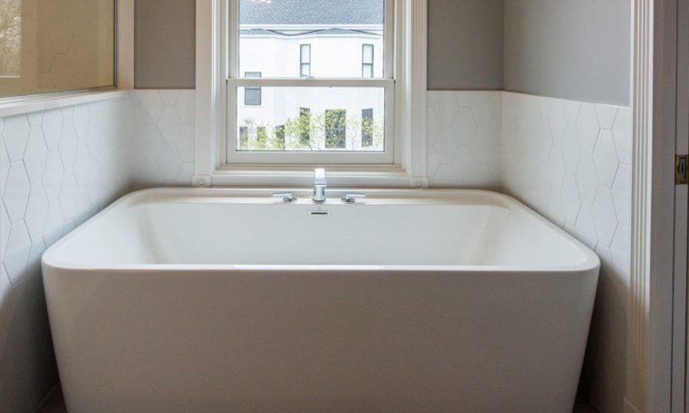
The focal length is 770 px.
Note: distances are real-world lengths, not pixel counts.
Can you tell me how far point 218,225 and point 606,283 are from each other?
5.49 feet

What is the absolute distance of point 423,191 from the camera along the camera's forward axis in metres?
3.62

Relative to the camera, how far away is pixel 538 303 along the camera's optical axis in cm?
227

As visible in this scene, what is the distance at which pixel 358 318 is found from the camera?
2.26 metres

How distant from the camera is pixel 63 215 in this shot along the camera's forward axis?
8.73ft

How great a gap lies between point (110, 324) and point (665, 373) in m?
1.61

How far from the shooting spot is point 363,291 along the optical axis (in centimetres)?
224

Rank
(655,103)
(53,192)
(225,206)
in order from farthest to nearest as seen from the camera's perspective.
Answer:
1. (225,206)
2. (53,192)
3. (655,103)

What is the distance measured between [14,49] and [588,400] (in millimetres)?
2227

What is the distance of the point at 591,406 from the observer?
263 cm

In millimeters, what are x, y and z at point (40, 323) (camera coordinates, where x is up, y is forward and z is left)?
(-394, 2542, 1019)

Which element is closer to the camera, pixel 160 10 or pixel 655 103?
pixel 655 103

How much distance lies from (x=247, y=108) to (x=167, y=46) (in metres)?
0.50

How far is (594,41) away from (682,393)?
3.74ft

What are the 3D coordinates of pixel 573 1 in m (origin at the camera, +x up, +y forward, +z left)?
(0.73, 2.76, -0.82)

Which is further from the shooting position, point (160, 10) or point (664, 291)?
point (160, 10)

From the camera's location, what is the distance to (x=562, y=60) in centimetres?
288

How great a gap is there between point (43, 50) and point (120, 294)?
0.99 metres

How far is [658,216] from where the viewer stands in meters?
2.18

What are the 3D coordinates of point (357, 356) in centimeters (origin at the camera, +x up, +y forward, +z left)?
(-45, 229, -4)

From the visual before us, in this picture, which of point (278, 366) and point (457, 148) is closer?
point (278, 366)

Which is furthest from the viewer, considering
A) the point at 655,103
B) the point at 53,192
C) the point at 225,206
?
the point at 225,206

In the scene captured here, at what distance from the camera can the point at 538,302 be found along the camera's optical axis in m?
2.27
